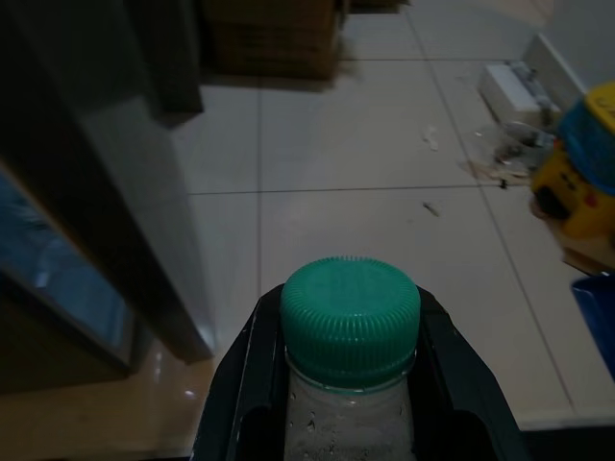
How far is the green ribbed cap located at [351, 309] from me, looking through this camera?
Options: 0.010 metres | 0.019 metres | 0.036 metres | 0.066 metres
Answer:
0.066 metres
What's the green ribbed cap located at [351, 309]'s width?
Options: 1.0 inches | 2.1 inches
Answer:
1.0 inches
